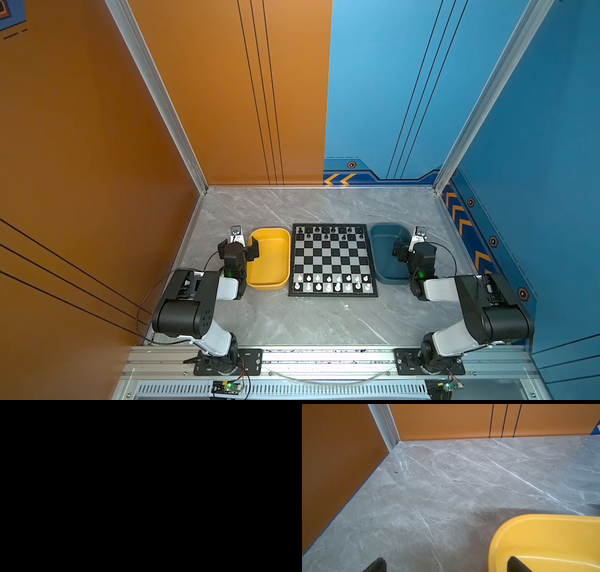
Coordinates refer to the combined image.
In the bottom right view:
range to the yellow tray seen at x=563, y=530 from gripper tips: 121 mm
